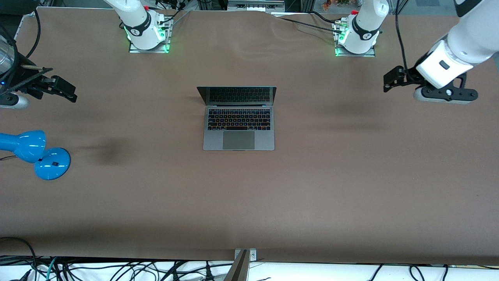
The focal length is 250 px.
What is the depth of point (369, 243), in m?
0.97
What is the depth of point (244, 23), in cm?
129.3
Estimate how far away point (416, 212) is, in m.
1.01
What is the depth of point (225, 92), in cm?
115.2
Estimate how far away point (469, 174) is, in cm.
106.1
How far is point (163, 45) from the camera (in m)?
1.27
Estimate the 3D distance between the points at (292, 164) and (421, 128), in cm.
59.7
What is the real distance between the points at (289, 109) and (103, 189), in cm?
86.3
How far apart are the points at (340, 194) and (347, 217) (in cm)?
8.8
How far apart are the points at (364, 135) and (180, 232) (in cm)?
87.1
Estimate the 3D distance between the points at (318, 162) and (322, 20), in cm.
75.0
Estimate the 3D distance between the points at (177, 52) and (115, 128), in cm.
46.8
